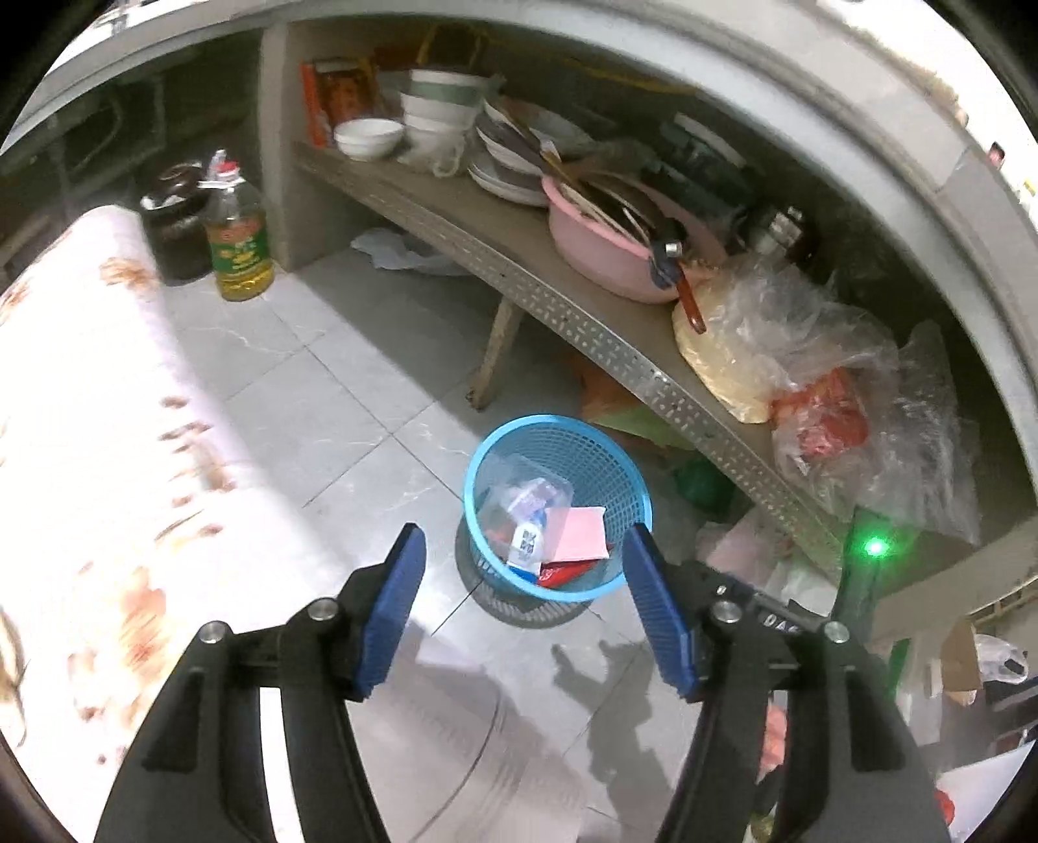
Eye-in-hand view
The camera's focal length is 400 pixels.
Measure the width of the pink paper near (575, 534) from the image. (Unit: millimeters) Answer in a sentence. From the image, the width of the pink paper near (575, 534) is estimated at 84 millimeters.
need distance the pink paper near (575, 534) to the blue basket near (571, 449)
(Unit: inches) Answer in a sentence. The distance from the pink paper near (575, 534) to the blue basket near (571, 449) is 5.0 inches.
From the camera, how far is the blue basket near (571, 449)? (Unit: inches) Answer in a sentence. The distance between the lens and the blue basket near (571, 449) is 23.2 inches.
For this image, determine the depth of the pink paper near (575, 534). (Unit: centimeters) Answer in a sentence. The estimated depth of the pink paper near (575, 534) from the camera is 53.7 centimeters.
